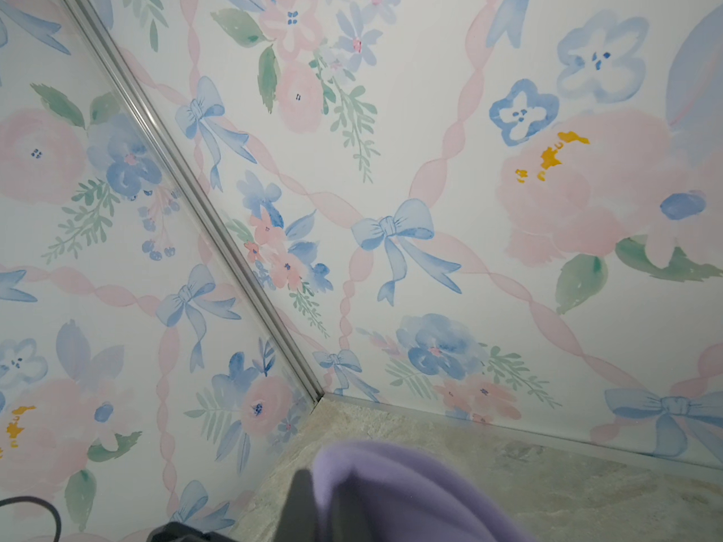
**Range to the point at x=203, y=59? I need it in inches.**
22.9 inches

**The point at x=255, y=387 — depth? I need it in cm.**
85.3 centimetres

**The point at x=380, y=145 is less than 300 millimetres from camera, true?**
No

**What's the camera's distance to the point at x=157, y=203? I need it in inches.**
28.2 inches

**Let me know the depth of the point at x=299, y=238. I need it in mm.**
701 millimetres

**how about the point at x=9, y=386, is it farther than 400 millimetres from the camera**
Yes

